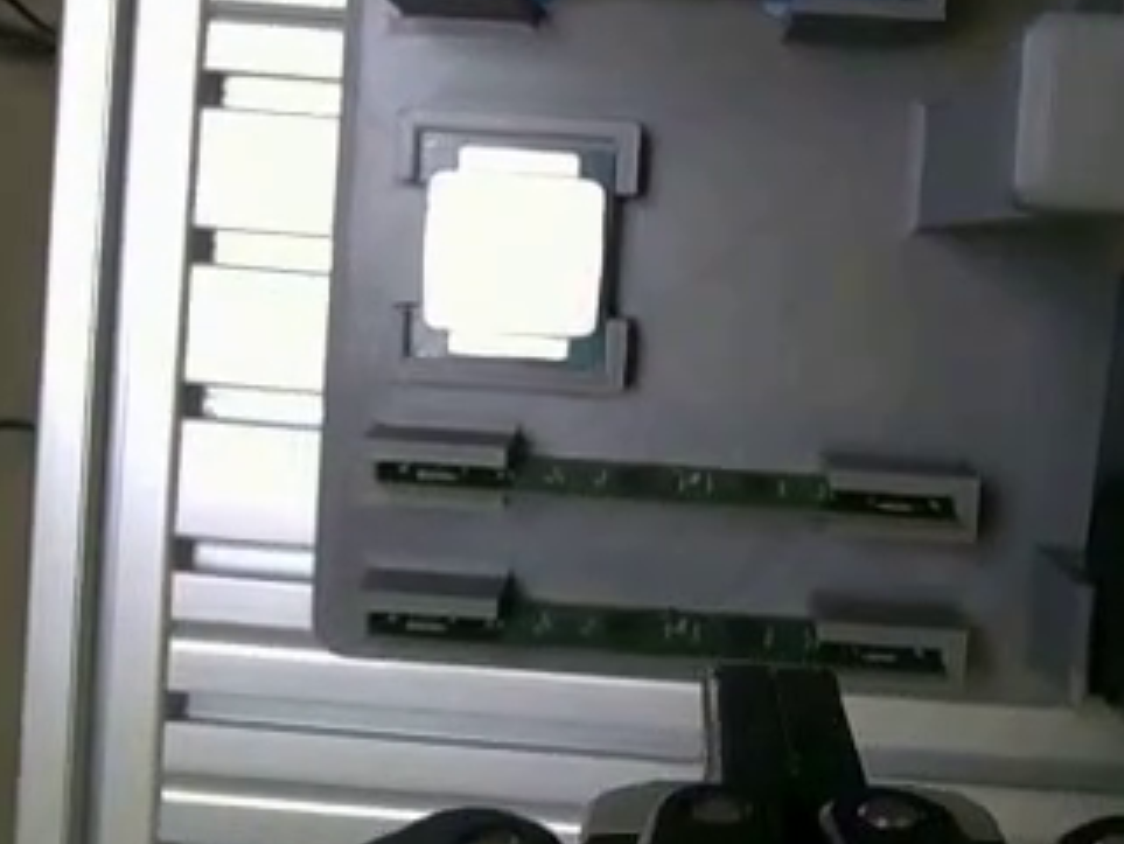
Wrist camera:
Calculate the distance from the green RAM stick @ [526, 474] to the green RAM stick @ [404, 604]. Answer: 1.6 in
